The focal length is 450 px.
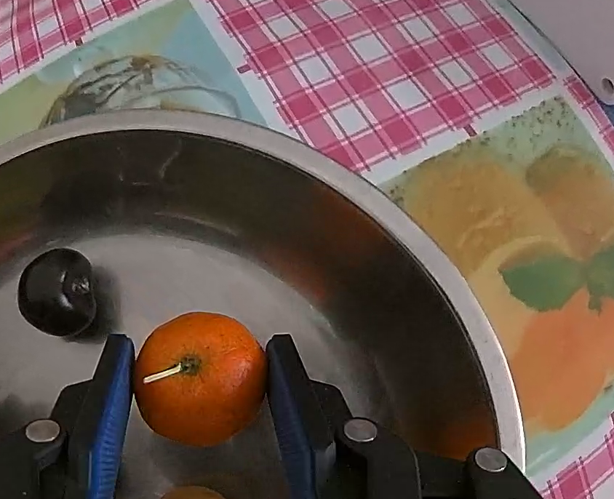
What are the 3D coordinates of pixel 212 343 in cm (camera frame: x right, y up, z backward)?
(-2.3, -2.3, -10.6)

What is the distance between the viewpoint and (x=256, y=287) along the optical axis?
0.136 m

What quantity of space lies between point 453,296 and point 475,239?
0.151 feet

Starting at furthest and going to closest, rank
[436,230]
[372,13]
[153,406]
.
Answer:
[372,13]
[436,230]
[153,406]

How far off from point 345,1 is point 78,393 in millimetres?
179

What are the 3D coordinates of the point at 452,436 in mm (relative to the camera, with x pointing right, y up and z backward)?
(41, -49, -108)

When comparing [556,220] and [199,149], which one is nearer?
[199,149]

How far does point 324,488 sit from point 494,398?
0.050 meters

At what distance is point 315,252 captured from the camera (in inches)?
5.07

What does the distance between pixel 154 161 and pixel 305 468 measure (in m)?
0.097

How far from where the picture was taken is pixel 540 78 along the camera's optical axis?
0.538 ft

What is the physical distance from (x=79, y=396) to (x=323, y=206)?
77 millimetres

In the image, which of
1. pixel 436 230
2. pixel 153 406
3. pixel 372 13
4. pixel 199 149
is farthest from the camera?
pixel 372 13

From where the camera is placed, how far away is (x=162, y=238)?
14.0 centimetres

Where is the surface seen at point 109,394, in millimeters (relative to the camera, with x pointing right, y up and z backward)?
(-40, -31, -84)

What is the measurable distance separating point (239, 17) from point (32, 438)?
6.84 inches

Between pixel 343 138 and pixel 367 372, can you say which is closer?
pixel 367 372

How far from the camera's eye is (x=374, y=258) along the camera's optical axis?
0.385 ft

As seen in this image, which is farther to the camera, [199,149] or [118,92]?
[118,92]

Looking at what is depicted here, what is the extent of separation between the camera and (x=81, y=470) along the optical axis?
2.51 inches

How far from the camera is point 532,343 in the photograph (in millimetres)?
133

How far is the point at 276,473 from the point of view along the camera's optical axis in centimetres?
12.2

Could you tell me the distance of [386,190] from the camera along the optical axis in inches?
5.87
